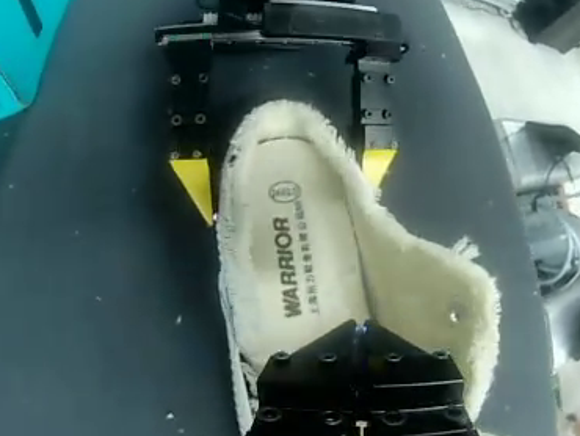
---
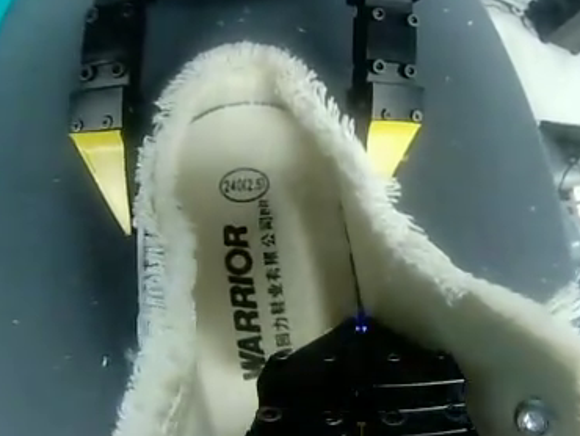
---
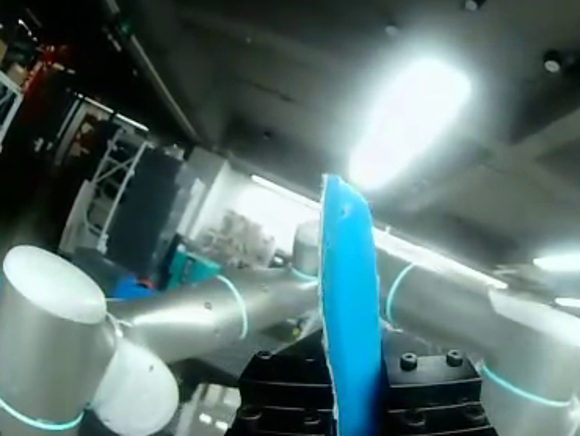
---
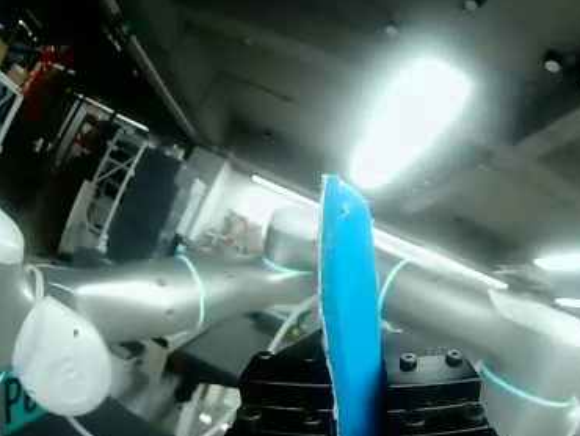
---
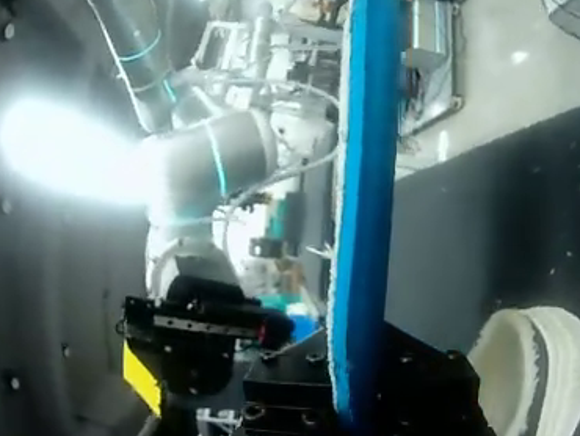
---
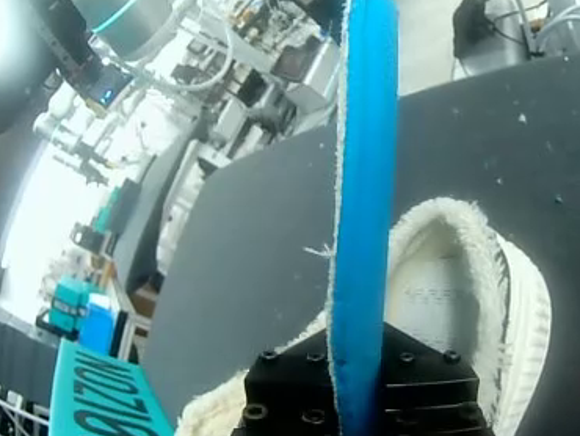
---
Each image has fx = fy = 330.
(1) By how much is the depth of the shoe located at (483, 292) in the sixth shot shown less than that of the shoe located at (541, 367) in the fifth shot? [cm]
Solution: 3.2 cm
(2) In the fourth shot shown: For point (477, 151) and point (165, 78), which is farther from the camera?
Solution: point (165, 78)
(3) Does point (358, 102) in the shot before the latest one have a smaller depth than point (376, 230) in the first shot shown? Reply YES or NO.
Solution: YES
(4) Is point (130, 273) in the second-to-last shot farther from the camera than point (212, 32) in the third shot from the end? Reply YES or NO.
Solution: YES
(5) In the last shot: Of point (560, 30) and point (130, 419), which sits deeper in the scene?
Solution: point (560, 30)
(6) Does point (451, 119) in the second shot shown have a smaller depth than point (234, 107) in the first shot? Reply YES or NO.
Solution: YES
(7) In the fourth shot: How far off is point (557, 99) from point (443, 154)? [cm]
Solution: 179.3 cm
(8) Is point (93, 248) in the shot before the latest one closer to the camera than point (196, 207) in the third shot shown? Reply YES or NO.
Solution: YES
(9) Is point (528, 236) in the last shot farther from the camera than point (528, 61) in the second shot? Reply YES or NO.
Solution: NO
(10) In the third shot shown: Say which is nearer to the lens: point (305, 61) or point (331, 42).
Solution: point (331, 42)
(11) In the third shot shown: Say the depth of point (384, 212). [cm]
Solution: 600.6 cm
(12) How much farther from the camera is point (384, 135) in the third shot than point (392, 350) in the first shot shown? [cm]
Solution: 268.3 cm
